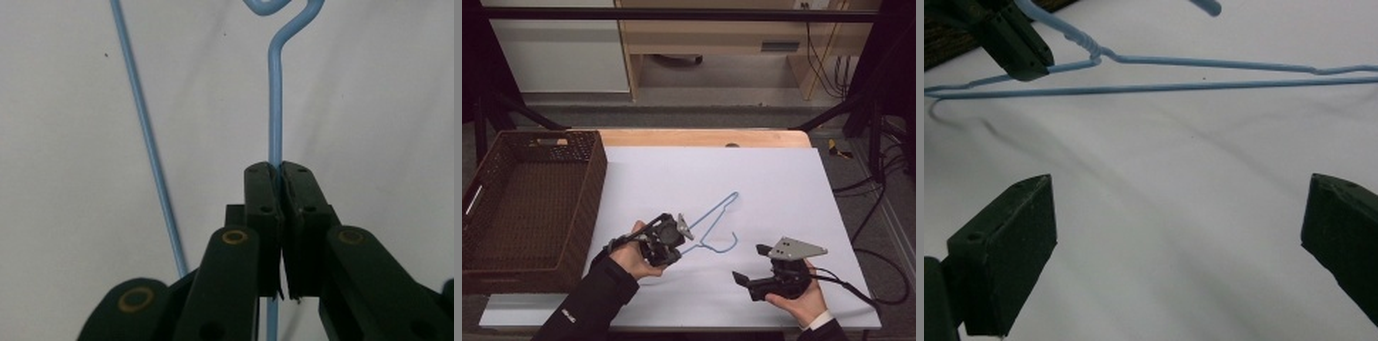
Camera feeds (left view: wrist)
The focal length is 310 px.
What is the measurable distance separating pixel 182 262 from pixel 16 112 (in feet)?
0.425

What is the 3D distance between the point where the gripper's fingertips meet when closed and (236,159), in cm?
5.6

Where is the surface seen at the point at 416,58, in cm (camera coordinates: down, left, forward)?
(-6.0, -10.1, 15.8)

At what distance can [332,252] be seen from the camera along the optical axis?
6.2cm

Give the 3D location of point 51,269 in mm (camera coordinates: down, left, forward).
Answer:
(54, 96, 174)

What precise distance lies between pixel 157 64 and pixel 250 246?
141 millimetres

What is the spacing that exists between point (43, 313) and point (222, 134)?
138 mm

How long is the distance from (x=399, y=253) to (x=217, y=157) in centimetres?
10.7

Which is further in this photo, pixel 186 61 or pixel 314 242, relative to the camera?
pixel 186 61

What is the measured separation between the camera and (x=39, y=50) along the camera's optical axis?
7.31 inches

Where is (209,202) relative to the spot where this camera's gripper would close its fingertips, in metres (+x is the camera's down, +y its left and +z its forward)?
(0.010, 0.025, 0.054)

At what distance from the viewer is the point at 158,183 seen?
0.170 metres

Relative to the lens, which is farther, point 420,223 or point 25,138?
point 25,138

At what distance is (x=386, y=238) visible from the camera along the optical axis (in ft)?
0.504

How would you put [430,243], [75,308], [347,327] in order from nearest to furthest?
1. [347,327]
2. [430,243]
3. [75,308]

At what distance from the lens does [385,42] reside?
0.528 ft

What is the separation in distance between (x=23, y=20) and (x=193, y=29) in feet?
0.338

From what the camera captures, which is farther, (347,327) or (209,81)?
(209,81)

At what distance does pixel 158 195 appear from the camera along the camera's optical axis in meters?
0.170

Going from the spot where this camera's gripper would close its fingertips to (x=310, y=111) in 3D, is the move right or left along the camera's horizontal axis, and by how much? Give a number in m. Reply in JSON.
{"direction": "right", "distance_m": 0.029}

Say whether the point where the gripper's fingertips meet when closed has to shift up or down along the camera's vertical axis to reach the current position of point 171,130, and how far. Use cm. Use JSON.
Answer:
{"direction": "up", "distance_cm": 3.0}

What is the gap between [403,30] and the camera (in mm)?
160

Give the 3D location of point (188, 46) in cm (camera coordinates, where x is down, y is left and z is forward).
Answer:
(-7.0, 2.2, 17.5)

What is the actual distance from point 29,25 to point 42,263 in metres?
0.139

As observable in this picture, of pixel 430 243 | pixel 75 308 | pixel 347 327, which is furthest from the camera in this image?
pixel 75 308

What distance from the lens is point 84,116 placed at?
179mm

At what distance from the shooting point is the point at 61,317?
17.1 cm
